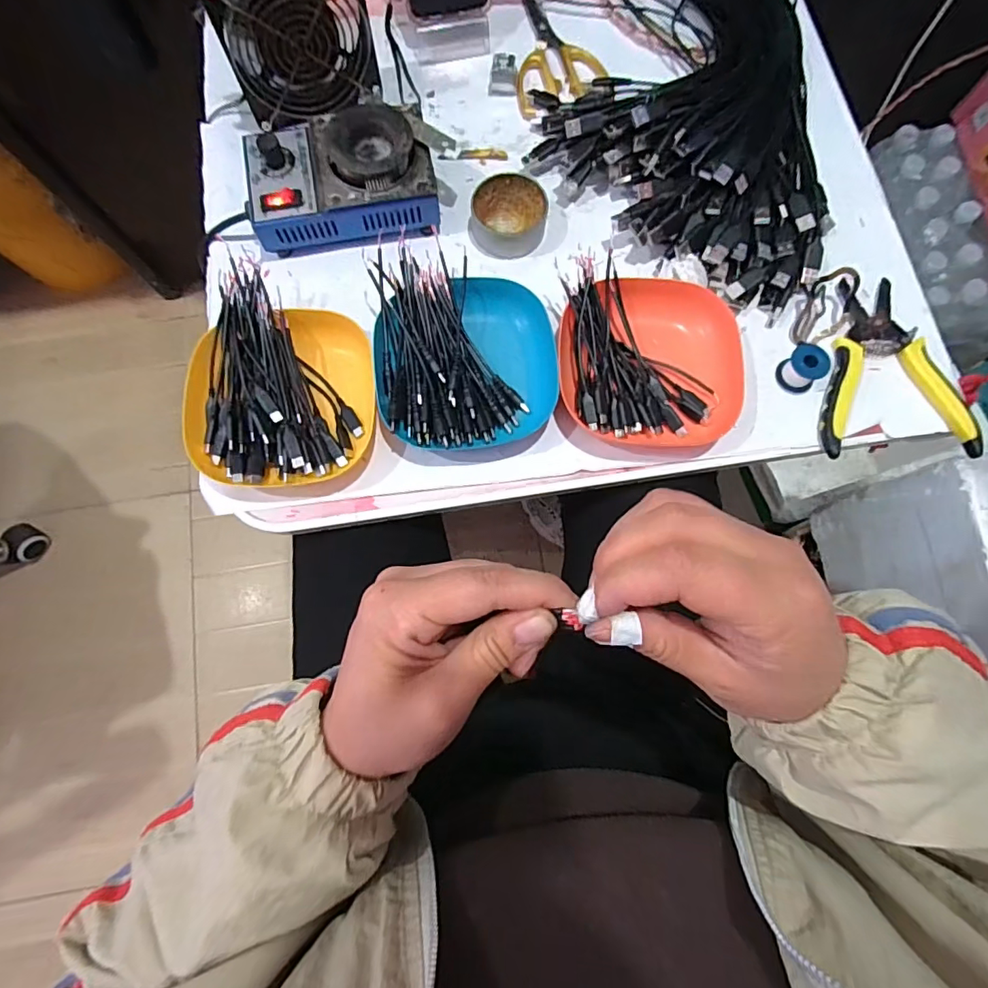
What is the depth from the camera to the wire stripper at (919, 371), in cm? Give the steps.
Edge pixels: (841, 278), (840, 453)
Actual size across the line of sight ≈ 14.2 cm
Size in pixels = sqrt((841 - 840)^2 + (453 - 278)^2) = 175 px
Focal length ≈ 530 px
Distance = focal length * actual size / size in pixels = 530 * 14.2 / 175 = 43.0 cm
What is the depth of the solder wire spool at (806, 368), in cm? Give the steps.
Edge pixels: (782, 389), (823, 348)
Actual size across the line of sight ≈ 4.6 cm
Size in pixels = sqrt((823 - 782)^2 + (389 - 348)^2) = 58 px
Distance = focal length * actual size / size in pixels = 530 * 4.6 / 58 = 42.0 cm
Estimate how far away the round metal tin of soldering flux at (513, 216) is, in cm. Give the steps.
Edge pixels: (508, 172), (508, 258)
Actual size across the line of sight ≈ 7.4 cm
Size in pixels = 258 - 172 = 86 px
Distance = focal length * actual size / size in pixels = 530 * 7.4 / 86 = 45.6 cm
